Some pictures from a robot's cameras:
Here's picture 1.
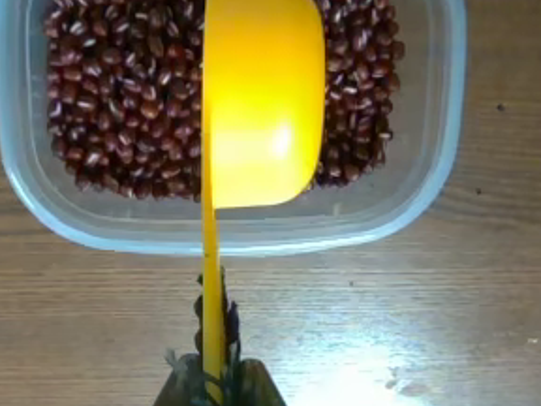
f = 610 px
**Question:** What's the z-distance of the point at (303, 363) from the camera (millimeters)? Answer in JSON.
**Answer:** {"estimate_mm": 320}

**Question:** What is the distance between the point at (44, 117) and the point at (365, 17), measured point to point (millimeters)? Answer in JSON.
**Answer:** {"estimate_mm": 128}

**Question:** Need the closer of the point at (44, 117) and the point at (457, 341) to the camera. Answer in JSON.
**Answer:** {"estimate": "point at (44, 117)"}

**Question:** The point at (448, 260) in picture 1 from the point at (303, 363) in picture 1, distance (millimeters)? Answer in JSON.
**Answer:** {"estimate_mm": 91}

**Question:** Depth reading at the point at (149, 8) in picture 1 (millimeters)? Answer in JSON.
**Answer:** {"estimate_mm": 218}

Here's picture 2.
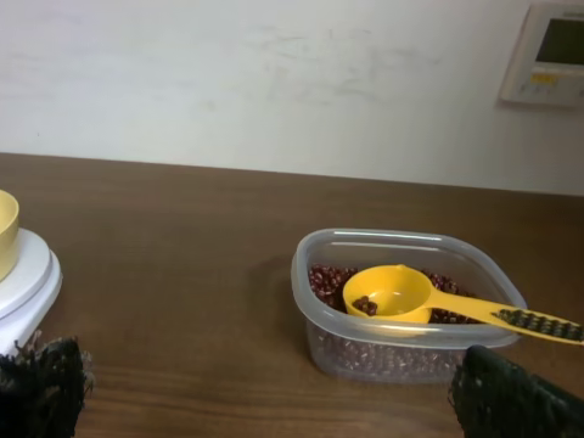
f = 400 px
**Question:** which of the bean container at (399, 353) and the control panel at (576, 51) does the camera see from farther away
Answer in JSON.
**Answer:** {"estimate": "control panel"}

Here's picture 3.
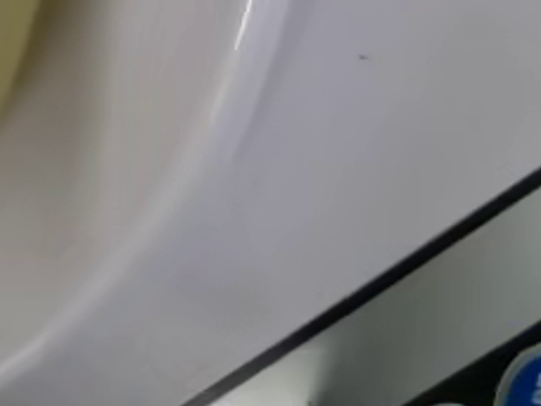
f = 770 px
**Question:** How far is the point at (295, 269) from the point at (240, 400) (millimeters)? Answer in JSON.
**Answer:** {"estimate_mm": 19}

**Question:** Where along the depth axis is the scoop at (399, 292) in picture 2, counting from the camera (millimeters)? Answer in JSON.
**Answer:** {"estimate_mm": 317}

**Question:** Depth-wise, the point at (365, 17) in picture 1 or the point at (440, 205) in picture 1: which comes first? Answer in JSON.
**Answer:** {"estimate": "point at (365, 17) in picture 1"}

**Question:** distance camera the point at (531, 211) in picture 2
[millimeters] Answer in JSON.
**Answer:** {"estimate_mm": 601}

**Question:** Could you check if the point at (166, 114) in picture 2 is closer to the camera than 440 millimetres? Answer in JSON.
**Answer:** {"estimate": false}

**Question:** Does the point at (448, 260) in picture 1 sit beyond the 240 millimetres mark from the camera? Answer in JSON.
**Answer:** {"estimate": true}

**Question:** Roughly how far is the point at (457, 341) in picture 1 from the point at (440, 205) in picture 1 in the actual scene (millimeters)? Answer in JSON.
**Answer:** {"estimate_mm": 76}

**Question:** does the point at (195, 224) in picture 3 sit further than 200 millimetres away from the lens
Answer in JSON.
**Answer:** {"estimate": false}

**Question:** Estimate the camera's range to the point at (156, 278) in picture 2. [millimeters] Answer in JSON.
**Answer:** {"estimate_mm": 377}

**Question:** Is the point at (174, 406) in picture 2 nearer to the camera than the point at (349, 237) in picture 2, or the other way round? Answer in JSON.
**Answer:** {"estimate": "point at (174, 406) in picture 2"}

